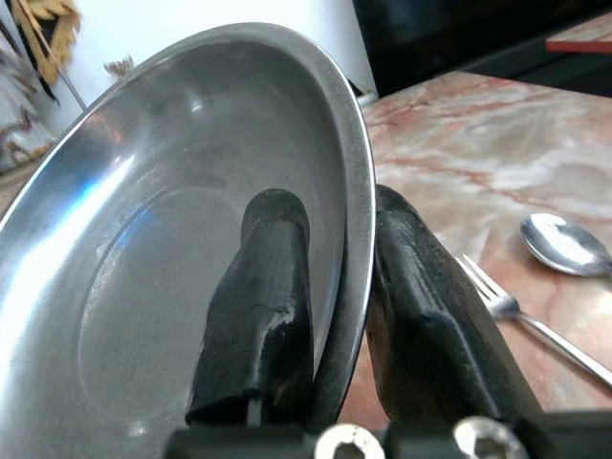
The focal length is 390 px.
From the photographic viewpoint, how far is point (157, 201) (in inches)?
7.34

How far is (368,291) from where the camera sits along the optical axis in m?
0.065

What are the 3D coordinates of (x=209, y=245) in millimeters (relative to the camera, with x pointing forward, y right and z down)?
(152, -37, 8)

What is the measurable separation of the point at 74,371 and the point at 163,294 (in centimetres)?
5.0

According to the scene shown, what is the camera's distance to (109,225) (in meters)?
0.195

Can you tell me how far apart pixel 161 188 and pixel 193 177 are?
0.022m

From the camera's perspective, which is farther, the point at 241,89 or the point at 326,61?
the point at 241,89

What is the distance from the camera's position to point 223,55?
15.4 cm

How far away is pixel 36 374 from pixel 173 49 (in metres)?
0.149

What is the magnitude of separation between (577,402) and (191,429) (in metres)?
0.176

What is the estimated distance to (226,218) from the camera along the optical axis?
0.153 metres

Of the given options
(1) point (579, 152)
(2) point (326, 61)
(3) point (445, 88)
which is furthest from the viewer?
(3) point (445, 88)

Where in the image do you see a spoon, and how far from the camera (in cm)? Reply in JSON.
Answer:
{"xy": [564, 243], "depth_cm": 25.0}

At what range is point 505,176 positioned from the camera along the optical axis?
0.370 metres

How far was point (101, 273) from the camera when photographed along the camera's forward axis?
185mm

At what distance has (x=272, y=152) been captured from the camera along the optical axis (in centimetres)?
14.4

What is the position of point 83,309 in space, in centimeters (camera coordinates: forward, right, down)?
(17.8, -10.2, 3.8)

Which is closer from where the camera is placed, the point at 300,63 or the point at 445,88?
the point at 300,63
